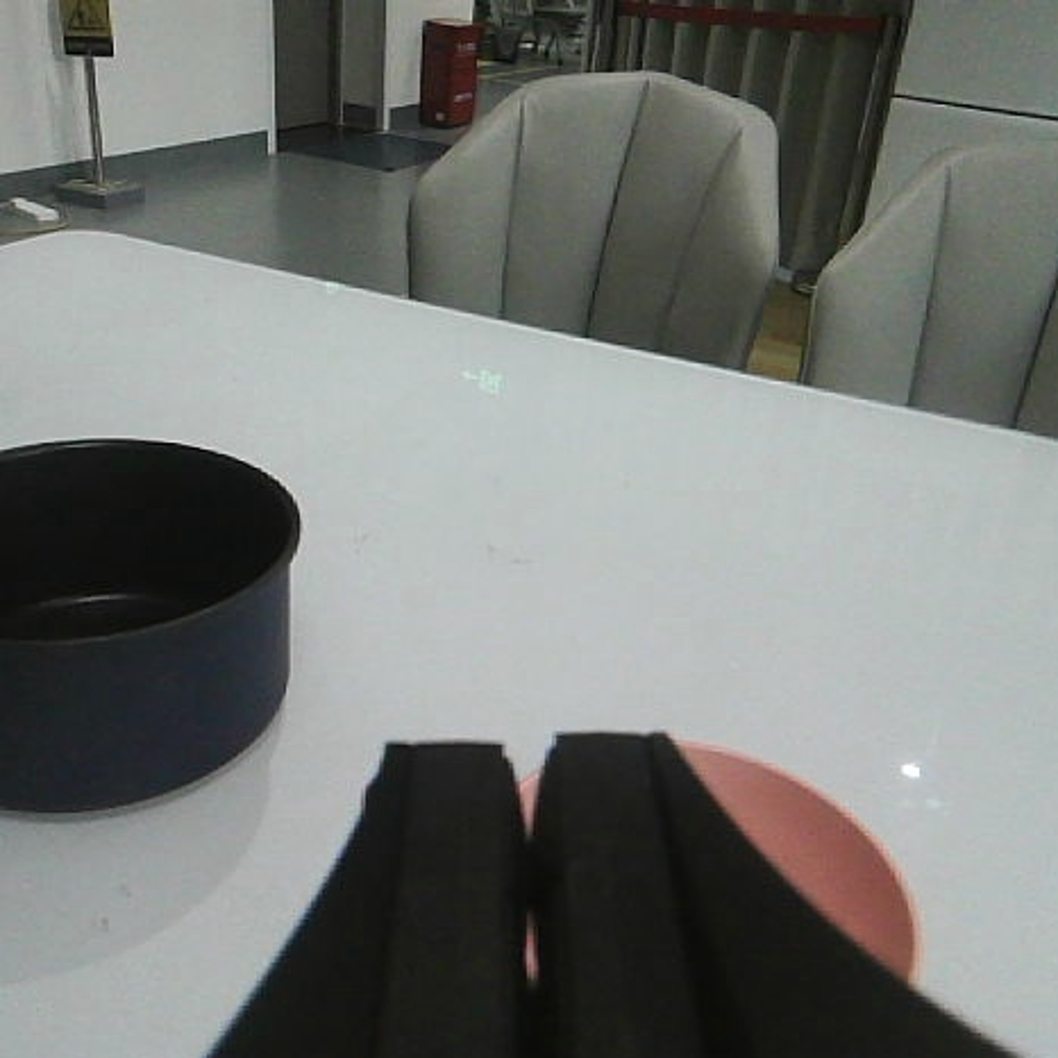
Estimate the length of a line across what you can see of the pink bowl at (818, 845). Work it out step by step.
Actual size ≈ 9.3 cm
Edge pixels: (723, 750), (919, 946)
Size in pixels = √((919 - 723)² + (946 - 750)²) = 277 px
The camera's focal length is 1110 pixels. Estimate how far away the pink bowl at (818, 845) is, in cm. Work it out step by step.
Distance = focal length × actual size / size in pixels = 1110 × 9.3 / 277 = 37.3 cm
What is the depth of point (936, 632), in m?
0.602
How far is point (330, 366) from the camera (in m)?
0.882
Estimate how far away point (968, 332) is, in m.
1.266
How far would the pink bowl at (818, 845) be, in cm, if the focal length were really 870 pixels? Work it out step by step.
Distance = focal length × actual size / size in pixels = 870 × 9.3 / 277 = 29.2 cm
